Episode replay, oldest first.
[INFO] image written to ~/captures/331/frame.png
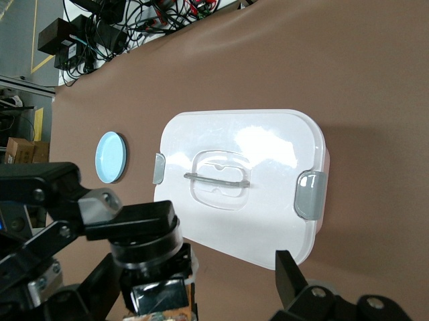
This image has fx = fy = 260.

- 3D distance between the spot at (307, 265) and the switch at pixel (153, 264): 17.8 in.
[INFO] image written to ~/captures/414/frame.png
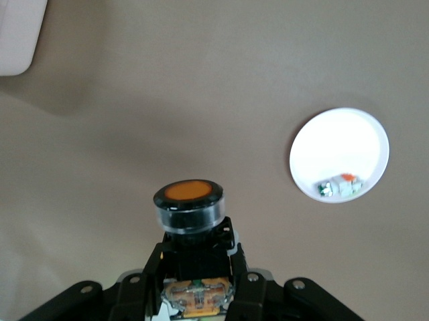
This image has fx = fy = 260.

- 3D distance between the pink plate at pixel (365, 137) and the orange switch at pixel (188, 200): 18.8 in.
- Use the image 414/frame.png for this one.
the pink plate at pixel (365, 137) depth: 19.3 in.
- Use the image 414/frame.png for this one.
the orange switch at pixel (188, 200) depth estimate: 4.8 in.
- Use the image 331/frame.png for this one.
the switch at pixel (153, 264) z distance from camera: 4.5 in.
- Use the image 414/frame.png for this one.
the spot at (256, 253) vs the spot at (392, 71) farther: The spot at (256, 253).
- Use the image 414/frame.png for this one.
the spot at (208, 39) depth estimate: 18.2 in.
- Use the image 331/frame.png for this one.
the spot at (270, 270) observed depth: 20.9 in.
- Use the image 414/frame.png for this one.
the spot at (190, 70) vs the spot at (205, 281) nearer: The spot at (205, 281).
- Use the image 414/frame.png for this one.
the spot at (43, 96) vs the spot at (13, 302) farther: The spot at (13, 302).
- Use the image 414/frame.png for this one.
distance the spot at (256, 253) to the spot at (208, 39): 17.8 in.
